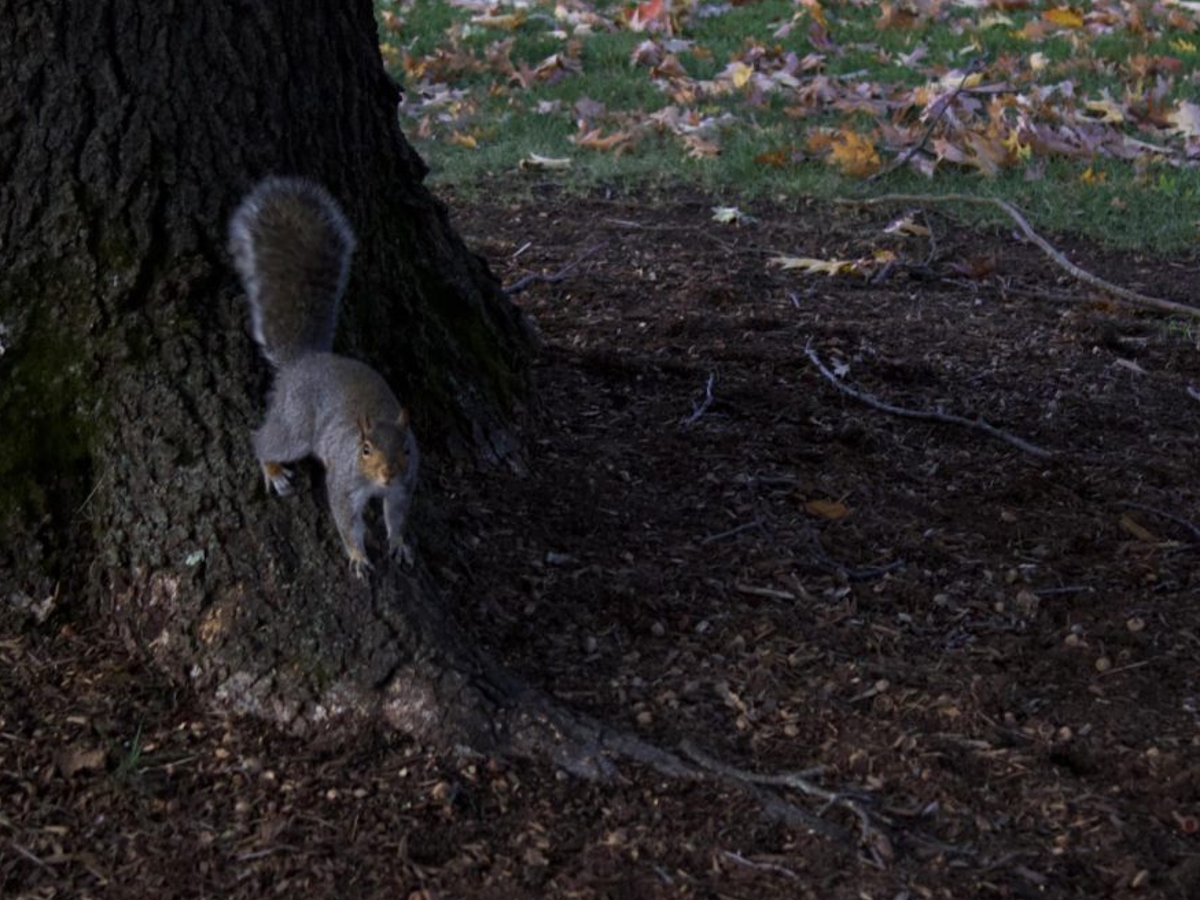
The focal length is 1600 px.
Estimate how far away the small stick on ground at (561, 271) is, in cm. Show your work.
Endpoints: (502, 290), (603, 247)
Actual size ≈ 35.3 cm
Size in pixels = sqrt((603 - 502)^2 + (290 - 247)^2) = 110 px
Distance from the camera = focal length * actual size / size in pixels = 1600 * 35.3 / 110 = 513.5 cm
